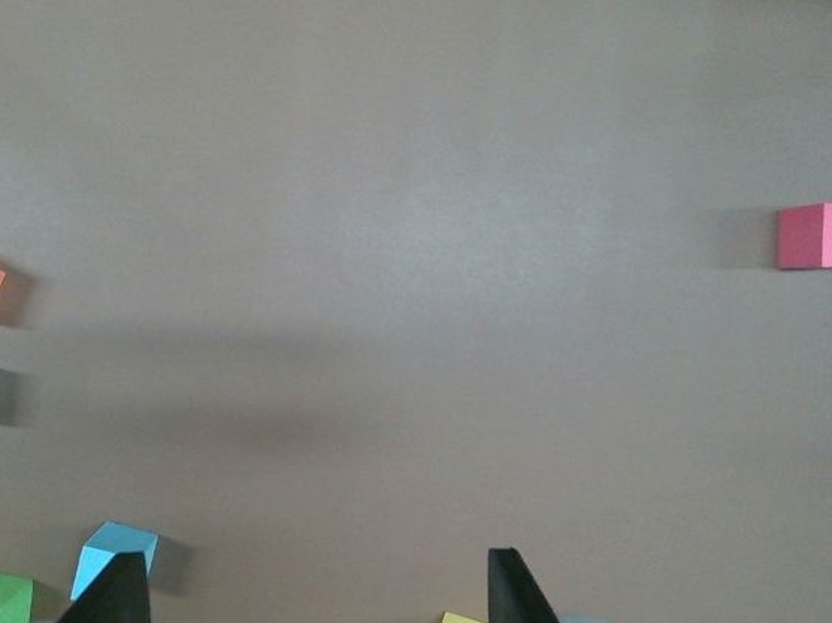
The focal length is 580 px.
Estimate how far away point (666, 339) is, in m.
0.601
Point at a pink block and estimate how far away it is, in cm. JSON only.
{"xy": [804, 226], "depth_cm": 55.2}
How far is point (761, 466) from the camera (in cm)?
61.5
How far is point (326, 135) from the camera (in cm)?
58.3
